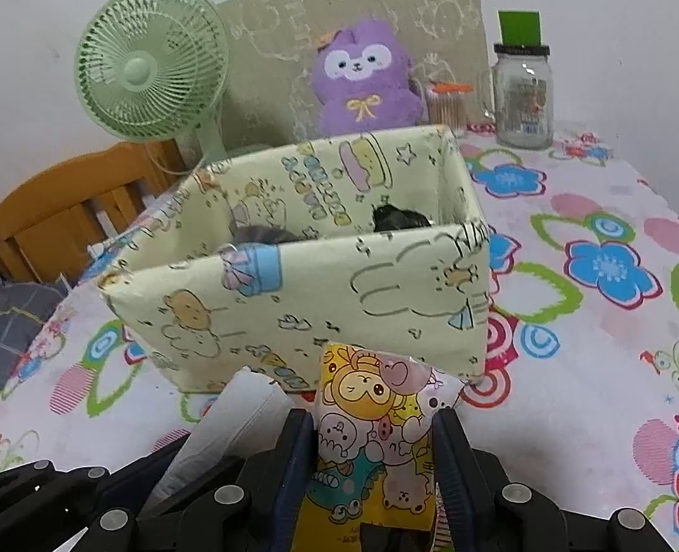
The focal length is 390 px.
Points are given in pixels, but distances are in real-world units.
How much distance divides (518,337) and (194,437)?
0.183 metres

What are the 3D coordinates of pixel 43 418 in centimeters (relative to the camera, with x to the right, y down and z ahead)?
(-26.1, 11.1, 24.9)

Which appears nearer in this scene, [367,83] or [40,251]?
[367,83]

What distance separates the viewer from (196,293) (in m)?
0.166

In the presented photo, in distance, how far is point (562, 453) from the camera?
0.149 meters

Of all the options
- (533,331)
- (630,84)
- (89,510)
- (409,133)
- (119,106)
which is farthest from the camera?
(630,84)

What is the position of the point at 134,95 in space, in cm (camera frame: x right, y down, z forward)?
(-25.0, -22.5, 39.1)

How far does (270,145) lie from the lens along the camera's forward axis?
65.4 centimetres

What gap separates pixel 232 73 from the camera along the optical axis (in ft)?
1.906

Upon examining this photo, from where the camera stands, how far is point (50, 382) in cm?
28.5

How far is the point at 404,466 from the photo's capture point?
4.21 inches

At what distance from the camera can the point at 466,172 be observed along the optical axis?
180mm

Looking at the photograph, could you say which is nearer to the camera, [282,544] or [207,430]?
[282,544]

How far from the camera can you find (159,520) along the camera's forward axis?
67 millimetres

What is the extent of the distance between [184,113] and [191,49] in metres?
0.086

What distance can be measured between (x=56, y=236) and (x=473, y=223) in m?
1.034

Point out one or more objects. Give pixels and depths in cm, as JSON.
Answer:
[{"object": "cartoon packet", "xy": [372, 452], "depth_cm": 10.8}]

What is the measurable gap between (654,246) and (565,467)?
8.88 inches
